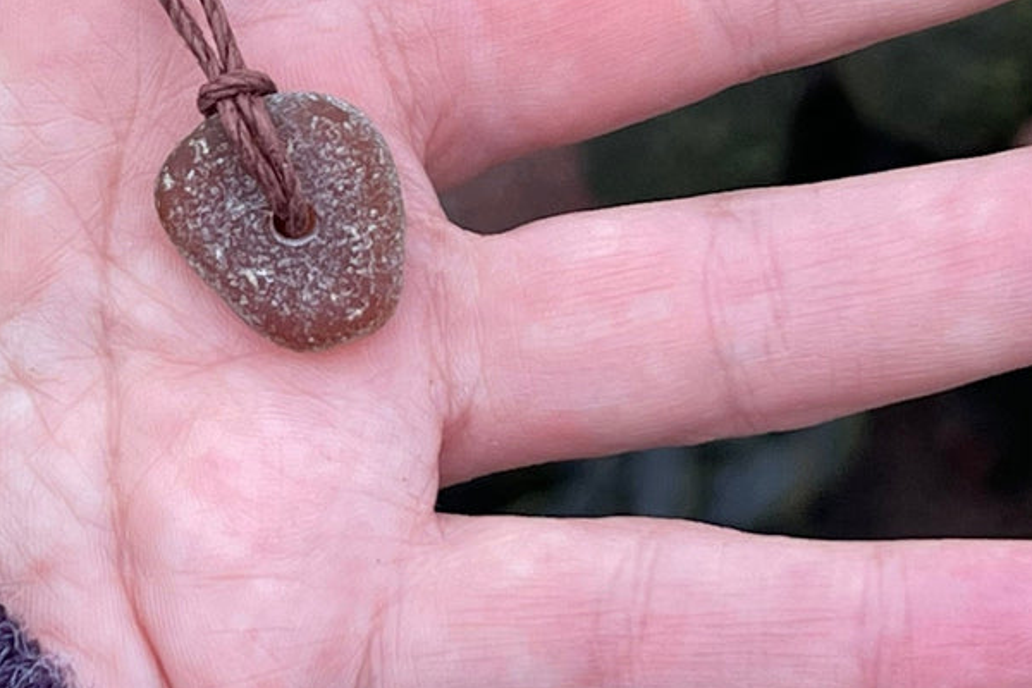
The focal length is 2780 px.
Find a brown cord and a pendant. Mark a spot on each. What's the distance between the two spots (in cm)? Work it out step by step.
Brown cord: pixel (200, 40), depth ≈ 21.6 cm
Pendant: pixel (274, 262), depth ≈ 21.1 cm
Difference across the image ≈ 1.8 cm
Depth difference = 21.6 - 21.1 = 0.5 cm
Distance = √(difference across the image² + depth difference²) = √(1.8² + 0.5²) = 1.9 cm
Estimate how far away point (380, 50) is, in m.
0.225
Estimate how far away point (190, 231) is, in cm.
21.4
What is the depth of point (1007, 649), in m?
0.203
